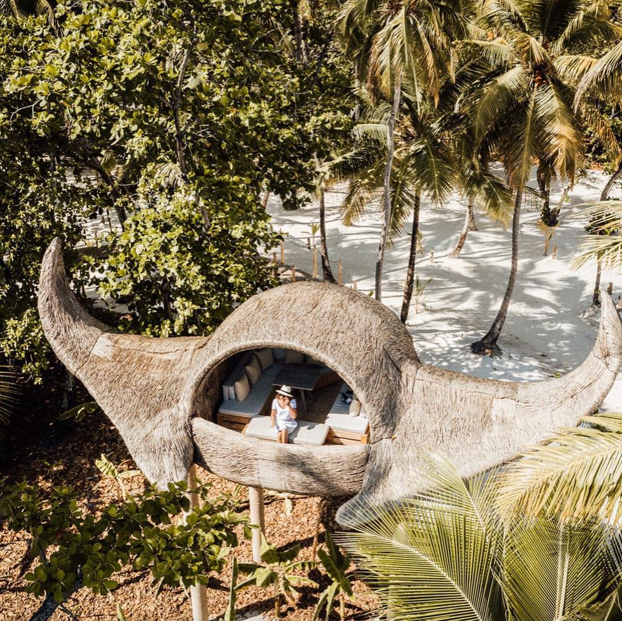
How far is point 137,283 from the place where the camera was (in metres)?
10.1

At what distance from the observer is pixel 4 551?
10.1 metres

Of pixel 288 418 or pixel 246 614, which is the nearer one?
pixel 288 418

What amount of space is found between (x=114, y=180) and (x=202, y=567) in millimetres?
7491

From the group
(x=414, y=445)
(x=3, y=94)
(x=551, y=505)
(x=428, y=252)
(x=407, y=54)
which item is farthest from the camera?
(x=428, y=252)

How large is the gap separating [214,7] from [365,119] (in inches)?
372

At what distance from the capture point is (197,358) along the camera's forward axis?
281 inches

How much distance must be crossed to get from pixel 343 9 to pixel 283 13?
2.00 metres

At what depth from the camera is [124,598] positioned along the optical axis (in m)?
9.30

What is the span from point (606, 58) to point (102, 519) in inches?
369

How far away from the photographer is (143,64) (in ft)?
26.6

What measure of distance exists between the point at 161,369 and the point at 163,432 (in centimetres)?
82

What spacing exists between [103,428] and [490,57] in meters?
12.2

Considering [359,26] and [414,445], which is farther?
[359,26]

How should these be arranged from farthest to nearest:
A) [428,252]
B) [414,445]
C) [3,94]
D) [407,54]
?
[428,252] > [407,54] > [3,94] > [414,445]

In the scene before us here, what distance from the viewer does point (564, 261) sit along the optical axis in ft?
72.9

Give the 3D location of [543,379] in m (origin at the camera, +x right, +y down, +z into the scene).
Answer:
(6.21, 1.84, 15.48)

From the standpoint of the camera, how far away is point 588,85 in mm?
9591

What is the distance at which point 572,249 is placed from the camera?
2313cm

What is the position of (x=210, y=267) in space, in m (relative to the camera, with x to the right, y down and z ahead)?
(-1.57, -0.66, 9.01)

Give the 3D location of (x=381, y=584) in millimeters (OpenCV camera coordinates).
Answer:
(648, 2507, 5295)

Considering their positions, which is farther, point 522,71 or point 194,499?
point 522,71

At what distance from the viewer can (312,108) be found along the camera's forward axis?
12969mm
